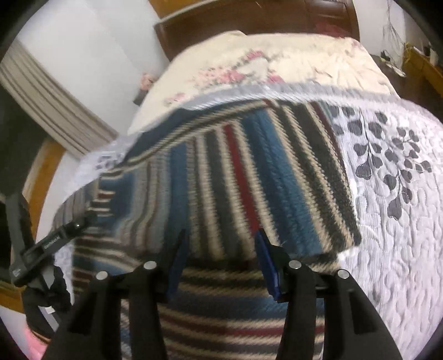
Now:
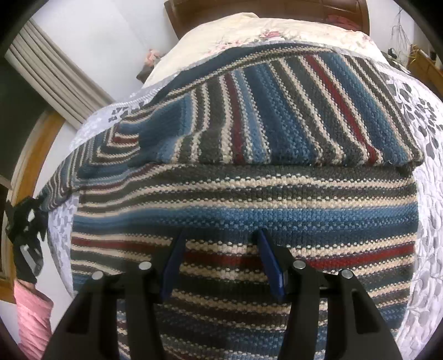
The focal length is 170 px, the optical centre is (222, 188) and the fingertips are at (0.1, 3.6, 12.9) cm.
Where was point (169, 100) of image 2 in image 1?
[131, 167]
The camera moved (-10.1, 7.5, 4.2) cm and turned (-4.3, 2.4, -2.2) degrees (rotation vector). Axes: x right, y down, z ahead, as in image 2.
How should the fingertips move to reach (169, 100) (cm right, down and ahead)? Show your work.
In image 1: (131, 167)
Lens distortion: too large to triangulate
Depth ≈ 24.5 cm
Right of the camera ≈ -8.7 cm
Down from the camera ≈ -14.5 cm
From the fingertips = (right, down, depth) - fingertips = (-8.7, -14.5, 24.5) - (0.1, 3.6, 12.9) = (-8.8, -18.1, 11.6) cm
Between the fingers? no
